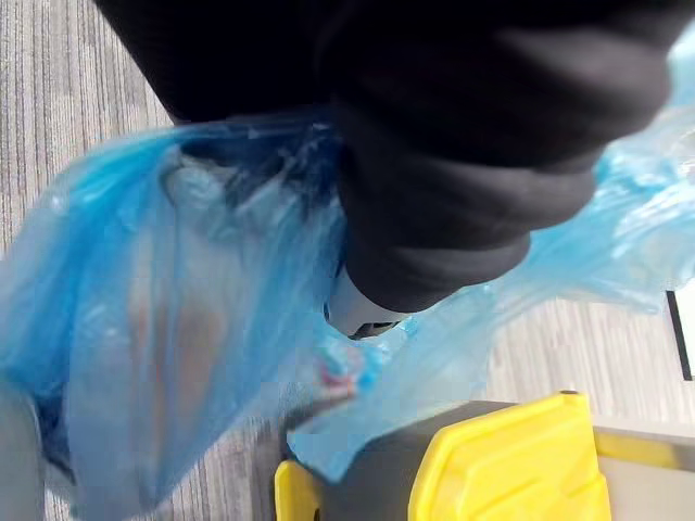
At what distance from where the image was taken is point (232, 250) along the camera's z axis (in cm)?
10.2

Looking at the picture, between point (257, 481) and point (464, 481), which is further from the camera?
point (257, 481)

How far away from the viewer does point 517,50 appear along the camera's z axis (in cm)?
3.9

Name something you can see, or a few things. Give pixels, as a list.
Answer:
- bag [162,326]

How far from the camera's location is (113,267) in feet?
0.357

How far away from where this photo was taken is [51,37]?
54.9 centimetres

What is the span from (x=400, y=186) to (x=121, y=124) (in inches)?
28.40

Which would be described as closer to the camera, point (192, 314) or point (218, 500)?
point (192, 314)

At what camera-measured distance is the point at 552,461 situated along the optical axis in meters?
0.381

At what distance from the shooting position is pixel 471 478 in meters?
0.311

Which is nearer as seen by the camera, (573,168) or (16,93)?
(573,168)

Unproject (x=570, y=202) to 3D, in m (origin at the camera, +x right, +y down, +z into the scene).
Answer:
(0.037, -0.011, 0.056)

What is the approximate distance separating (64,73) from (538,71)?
78.7 centimetres

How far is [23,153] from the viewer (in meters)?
0.509

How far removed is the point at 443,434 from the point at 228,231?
330mm

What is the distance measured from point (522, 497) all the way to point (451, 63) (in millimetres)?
431

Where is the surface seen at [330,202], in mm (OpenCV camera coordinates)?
(-7, -19, 90)

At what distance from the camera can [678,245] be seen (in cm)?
11.7
